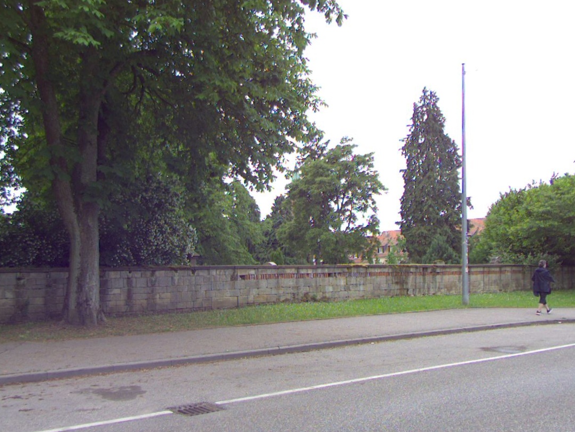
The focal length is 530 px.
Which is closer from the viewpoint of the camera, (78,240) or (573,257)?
(78,240)

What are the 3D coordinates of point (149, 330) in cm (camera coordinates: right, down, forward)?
(-296, 235, 1089)

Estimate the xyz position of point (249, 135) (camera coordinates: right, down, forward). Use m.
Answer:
(-1.06, -2.07, 14.23)

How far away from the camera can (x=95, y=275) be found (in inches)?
545

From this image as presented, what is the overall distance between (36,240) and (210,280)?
5195 mm

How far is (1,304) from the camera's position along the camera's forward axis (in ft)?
40.3

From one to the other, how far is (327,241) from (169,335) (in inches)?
1652

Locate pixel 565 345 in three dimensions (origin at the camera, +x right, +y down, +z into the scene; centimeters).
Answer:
(515, 234, 1040)

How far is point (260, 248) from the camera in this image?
70127mm

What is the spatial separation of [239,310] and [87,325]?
4550 millimetres

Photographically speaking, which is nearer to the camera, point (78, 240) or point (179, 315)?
point (78, 240)

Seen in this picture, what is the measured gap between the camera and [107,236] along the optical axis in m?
14.6

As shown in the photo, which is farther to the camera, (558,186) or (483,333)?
(558,186)

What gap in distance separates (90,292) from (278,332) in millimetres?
4512

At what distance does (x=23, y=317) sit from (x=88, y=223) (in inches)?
121

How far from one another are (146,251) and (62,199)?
13.6ft

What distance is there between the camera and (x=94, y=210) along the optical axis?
13621mm

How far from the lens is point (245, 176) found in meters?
12.9

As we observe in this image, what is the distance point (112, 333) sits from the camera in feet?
34.5

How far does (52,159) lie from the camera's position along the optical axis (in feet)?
37.7

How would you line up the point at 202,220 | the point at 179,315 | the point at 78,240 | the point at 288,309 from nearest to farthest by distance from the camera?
the point at 78,240
the point at 179,315
the point at 288,309
the point at 202,220

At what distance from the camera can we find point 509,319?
1479cm

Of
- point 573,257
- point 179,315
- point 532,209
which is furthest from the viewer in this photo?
point 573,257
